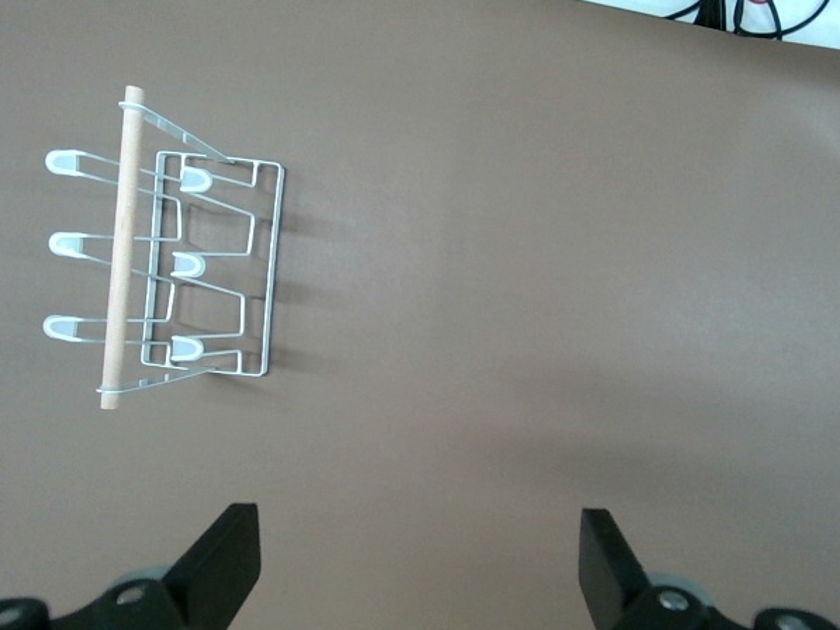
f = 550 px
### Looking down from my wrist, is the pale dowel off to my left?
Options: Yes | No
Yes

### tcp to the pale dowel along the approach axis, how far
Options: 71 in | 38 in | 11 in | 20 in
11 in

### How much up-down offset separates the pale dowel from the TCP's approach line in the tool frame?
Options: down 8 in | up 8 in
up 8 in

